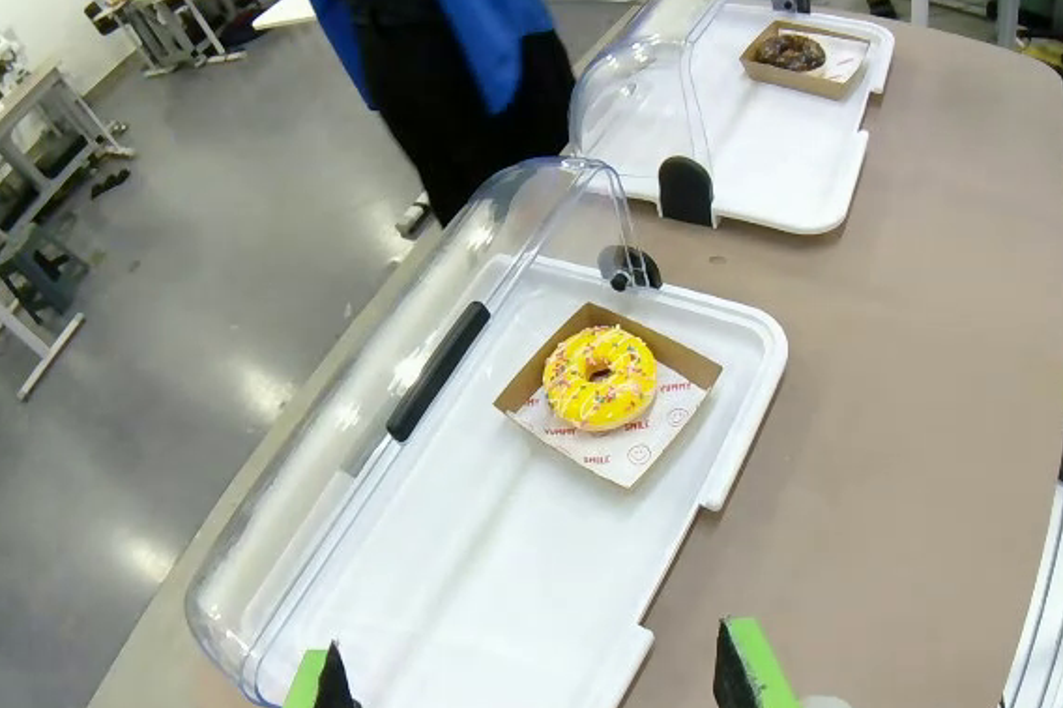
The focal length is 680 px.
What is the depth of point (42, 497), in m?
2.172
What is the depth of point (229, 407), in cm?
207.0
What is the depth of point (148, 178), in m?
3.239
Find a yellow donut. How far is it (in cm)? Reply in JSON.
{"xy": [601, 375], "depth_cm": 54.8}
